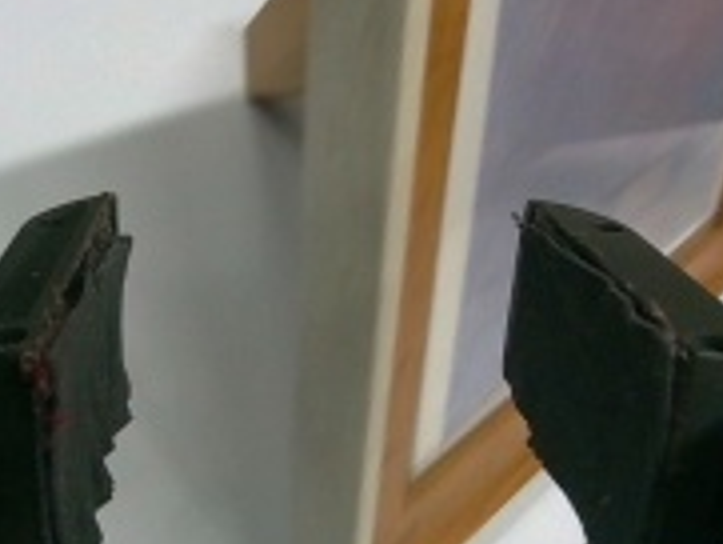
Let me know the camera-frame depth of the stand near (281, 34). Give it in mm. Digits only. 315
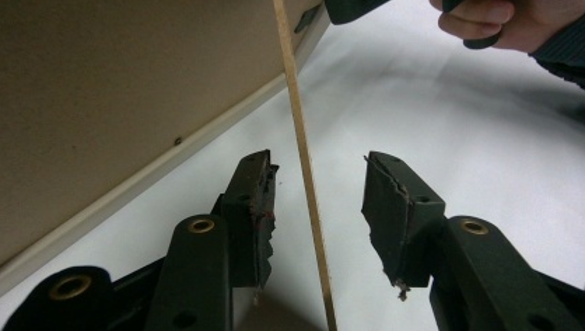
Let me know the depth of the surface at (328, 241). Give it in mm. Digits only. 178
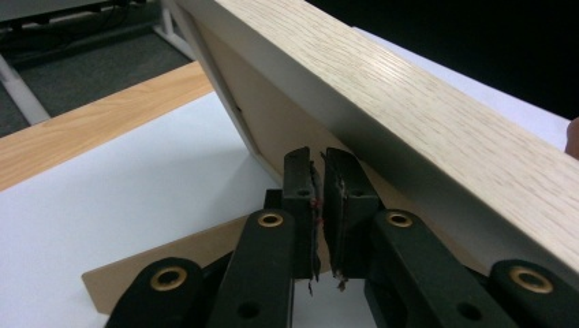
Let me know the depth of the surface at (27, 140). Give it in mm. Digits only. 315
